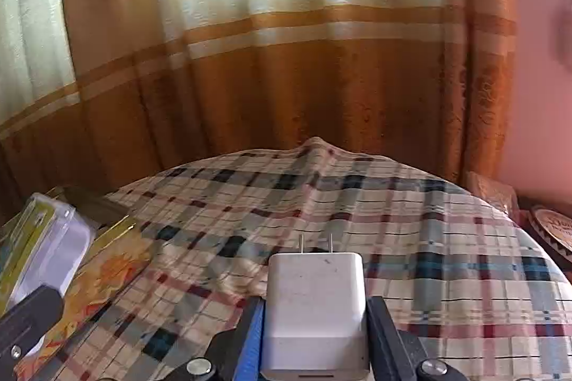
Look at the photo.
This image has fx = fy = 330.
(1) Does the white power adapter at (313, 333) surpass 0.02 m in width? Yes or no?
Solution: Yes
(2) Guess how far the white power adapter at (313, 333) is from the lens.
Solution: About 0.104 m
